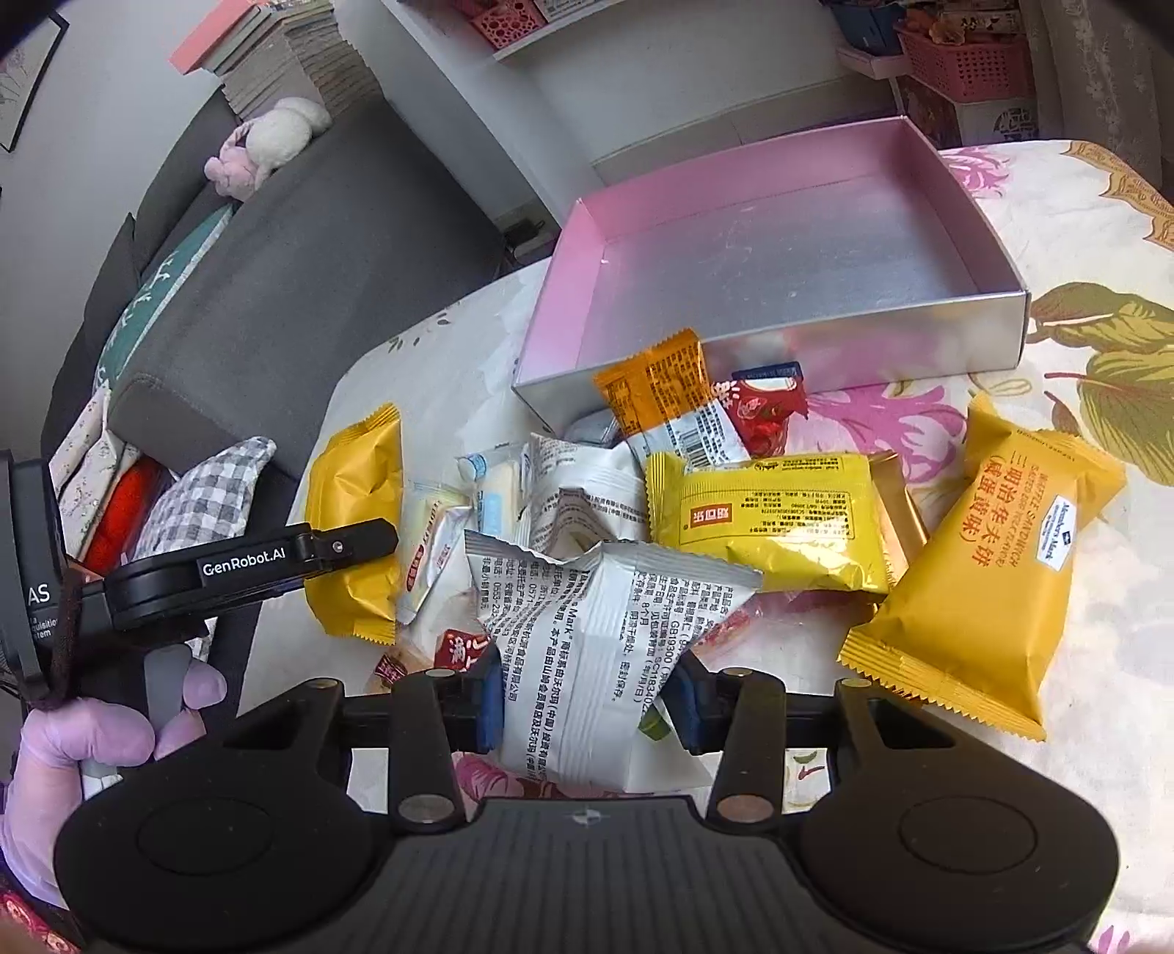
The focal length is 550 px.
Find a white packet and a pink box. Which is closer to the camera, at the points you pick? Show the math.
White packet: at (588, 634), depth ≈ 11.7 cm
Pink box: at (837, 249), depth ≈ 26.9 cm
Compare the depths: 11.7 < 26.9
Closer to the camera: white packet
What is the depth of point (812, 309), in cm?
25.8
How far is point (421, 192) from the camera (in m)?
0.864
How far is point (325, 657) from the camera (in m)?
0.332
